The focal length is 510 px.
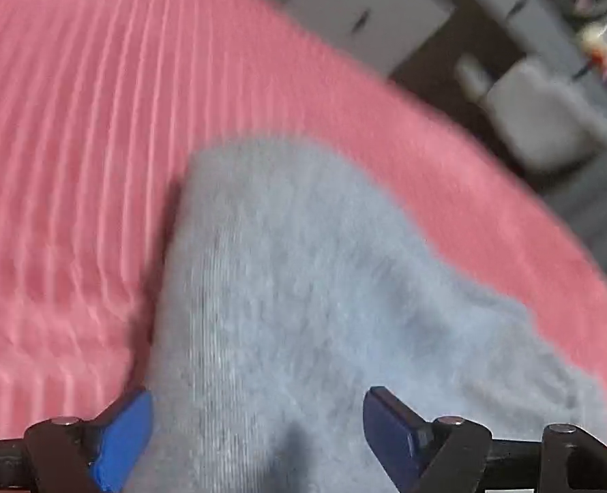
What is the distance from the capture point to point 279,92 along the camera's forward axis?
1.287 feet

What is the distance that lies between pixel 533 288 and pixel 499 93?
1033 mm

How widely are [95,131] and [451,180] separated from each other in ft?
1.317

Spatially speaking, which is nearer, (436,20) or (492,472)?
(492,472)

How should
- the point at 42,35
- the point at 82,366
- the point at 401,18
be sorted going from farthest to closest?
1. the point at 401,18
2. the point at 42,35
3. the point at 82,366

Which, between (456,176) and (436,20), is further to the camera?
(436,20)

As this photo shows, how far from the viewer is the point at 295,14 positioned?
1313 millimetres

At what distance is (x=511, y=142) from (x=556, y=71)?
33.8 cm

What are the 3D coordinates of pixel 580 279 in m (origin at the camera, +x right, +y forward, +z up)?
(0.430, 0.701, -0.045)

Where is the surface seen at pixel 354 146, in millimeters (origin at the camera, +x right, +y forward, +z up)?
(45, 430, 86)

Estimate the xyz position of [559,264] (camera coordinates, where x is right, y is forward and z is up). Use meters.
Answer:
(0.373, 0.673, -0.023)

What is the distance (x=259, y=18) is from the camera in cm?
44.8

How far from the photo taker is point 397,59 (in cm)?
145.1

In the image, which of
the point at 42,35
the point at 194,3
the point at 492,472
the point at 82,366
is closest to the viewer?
the point at 492,472

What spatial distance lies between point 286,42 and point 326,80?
0.052 m

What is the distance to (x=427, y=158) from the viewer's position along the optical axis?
20.80 inches

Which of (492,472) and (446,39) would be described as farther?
(446,39)

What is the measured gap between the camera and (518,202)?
0.684m

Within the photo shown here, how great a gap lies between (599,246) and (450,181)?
4.163 feet

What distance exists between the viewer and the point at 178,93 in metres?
0.309

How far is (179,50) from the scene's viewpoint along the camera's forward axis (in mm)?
338

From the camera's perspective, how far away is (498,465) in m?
0.088

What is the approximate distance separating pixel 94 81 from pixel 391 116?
0.335 meters
